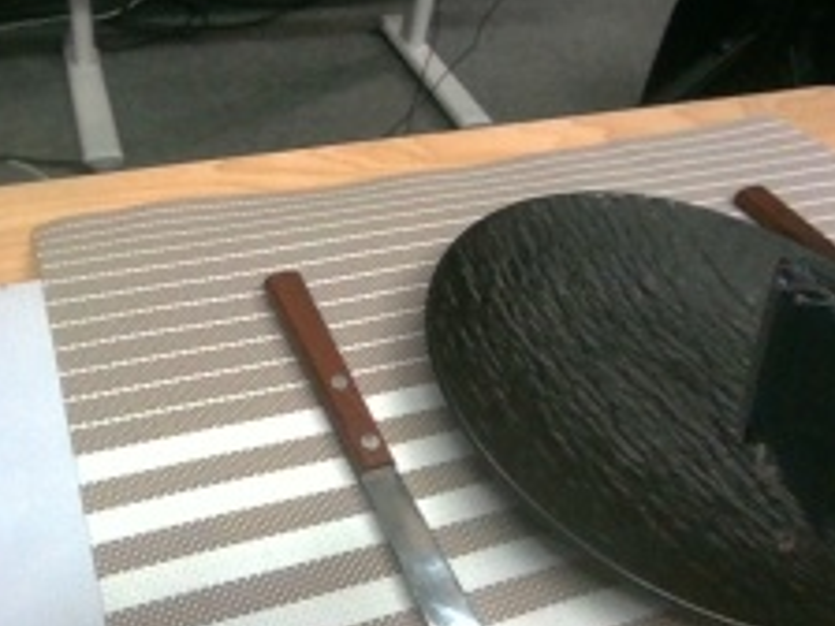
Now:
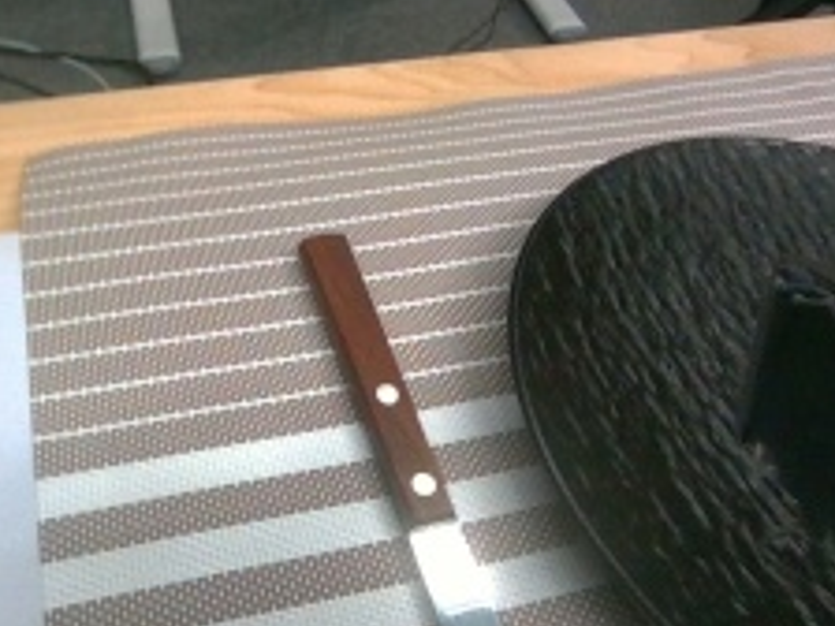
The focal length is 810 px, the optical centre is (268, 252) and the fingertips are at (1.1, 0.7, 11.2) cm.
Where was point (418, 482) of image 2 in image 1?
[366, 440]
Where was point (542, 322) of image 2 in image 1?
[451, 326]
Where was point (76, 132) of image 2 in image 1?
[72, 206]
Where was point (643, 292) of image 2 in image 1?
[525, 305]
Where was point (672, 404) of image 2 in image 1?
[550, 381]
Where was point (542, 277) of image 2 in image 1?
[450, 294]
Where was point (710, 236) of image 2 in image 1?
[574, 264]
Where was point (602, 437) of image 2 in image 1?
[497, 403]
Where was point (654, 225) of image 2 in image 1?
[531, 257]
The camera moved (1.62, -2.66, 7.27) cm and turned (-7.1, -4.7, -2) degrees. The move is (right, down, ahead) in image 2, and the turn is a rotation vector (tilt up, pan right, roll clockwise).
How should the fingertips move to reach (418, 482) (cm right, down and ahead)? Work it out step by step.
Match in image 1: (366, 440)
Lens distortion: small
Corrected for the turn = (366, 440) rotated by (7.1, 4.7, 2) degrees = (427, 343)
Shift in y = 343 - 482 = -139 px
Pixels from centre = 343 - 252 = 91 px
Depth = (focal length * move down - pixels from centre * move ahead) / shift = (810 * (-2.66) - 91 * 7.27) / (-139) = (-2154.6 - 661.57) / (-139) = -2816.17 / (-139) = 20.3 cm
Right of the camera = (x - centre x) * depth / focal length = (418 - 268) * 20.3 / 810 = 3.8 cm
Down from the camera = (y - centre y) * depth / focal length = (482 - 252) * 20.3 / 810 = 5.8 cm
Offset = (right, down, depth) - fingertips = (3.8, 5.8, 20.3) - (1.1, 0.7, 11.2) = (2.7, 5.1, 9.1) cm
Between the fingers? no
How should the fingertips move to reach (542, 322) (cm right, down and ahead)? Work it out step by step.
Match in image 1: (451, 326)
Lens distortion: small
Corrected for the turn = (451, 326) rotated by (7.1, 4.7, 2) degrees = (520, 234)
Shift in y = 234 - 322 = -88 px
Pixels from centre = 234 - 252 = -18 px
Depth = (focal length * move down - pixels from centre * move ahead) / shift = (810 * (-2.66) - (-18) * 7.27) / (-88) = (-2154.6 - (-130.86)) / (-88) = -2023.74 / (-88) = 23.0 cm
Right of the camera = (x - centre x) * depth / focal length = (542 - 268) * 23.0 / 810 = 7.8 cm
Down from the camera = (y - centre y) * depth / focal length = (322 - 252) * 23.0 / 810 = 2.0 cm
Offset = (right, down, depth) - fingertips = (7.8, 2.0, 23.0) - (1.1, 0.7, 11.2) = (6.7, 1.3, 11.8) cm
Between the fingers? no
